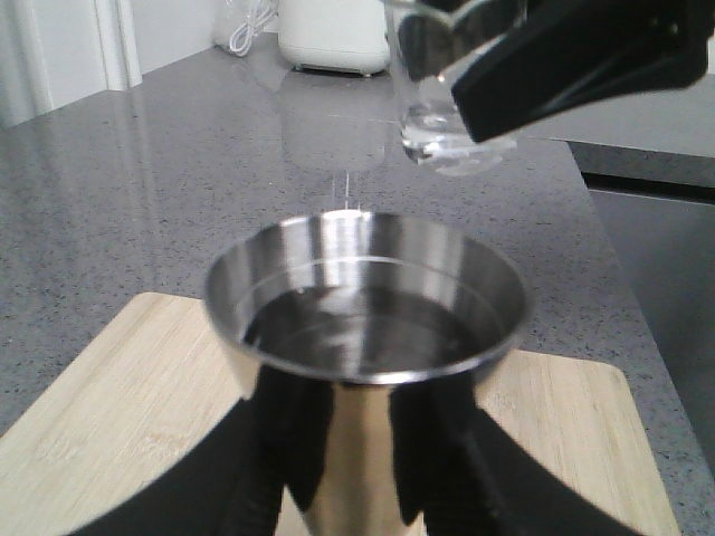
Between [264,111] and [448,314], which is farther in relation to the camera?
[264,111]

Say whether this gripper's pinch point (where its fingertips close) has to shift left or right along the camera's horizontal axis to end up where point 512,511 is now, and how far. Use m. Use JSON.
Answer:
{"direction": "right", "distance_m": 0.019}

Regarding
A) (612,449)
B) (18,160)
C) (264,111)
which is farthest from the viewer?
(264,111)

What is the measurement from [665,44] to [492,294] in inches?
4.82

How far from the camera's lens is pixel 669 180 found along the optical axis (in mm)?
727

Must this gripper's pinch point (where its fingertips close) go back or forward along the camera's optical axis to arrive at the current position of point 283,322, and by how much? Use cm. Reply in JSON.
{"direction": "back", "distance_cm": 1.8}

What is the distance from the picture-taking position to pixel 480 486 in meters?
0.07

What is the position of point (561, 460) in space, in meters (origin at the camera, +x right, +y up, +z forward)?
(0.090, -0.095, 0.245)

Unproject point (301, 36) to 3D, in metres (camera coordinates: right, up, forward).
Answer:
(-0.095, 0.350, 0.926)

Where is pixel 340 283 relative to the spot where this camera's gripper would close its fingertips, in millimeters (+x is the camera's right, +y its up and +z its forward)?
(-3, 26, -14)

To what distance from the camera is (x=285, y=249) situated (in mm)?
97

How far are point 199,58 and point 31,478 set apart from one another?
0.90 m

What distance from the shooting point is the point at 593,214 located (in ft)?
1.72

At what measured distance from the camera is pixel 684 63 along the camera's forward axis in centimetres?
16.8

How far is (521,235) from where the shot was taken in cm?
47.5

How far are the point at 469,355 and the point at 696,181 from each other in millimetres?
761

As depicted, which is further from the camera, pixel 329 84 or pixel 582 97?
pixel 329 84

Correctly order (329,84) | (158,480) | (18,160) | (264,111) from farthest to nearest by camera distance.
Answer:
(329,84) > (264,111) > (18,160) > (158,480)

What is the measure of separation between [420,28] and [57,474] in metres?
0.22

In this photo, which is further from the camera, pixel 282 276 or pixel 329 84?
pixel 329 84

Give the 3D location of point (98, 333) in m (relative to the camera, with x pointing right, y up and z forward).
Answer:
(-0.151, -0.051, 0.324)

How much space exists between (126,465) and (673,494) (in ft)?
0.78

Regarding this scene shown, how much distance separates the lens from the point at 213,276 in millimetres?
85

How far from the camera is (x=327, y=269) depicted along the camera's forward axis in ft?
0.33

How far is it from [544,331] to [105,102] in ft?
2.07

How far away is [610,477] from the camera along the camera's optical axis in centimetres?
23.9

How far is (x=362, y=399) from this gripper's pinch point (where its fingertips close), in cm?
5.6
